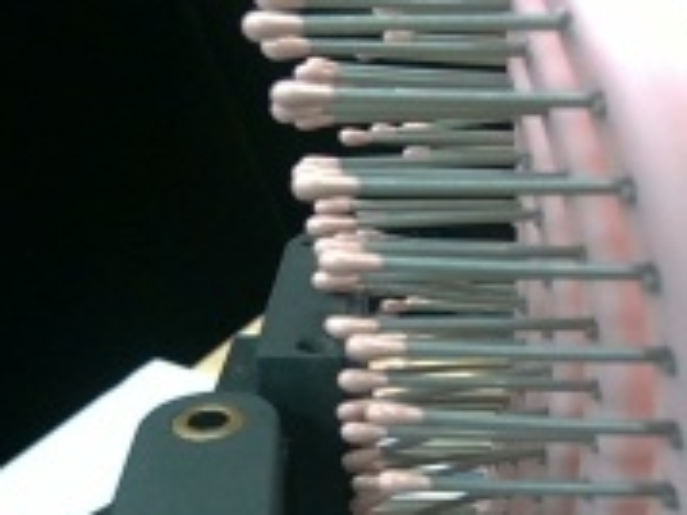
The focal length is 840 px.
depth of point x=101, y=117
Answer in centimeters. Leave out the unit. 118.1
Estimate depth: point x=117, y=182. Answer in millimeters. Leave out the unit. 1205
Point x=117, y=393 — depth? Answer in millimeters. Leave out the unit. 558
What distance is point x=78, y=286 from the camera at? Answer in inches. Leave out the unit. 46.8
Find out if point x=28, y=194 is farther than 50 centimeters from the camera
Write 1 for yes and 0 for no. 1
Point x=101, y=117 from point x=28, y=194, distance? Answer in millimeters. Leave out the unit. 143
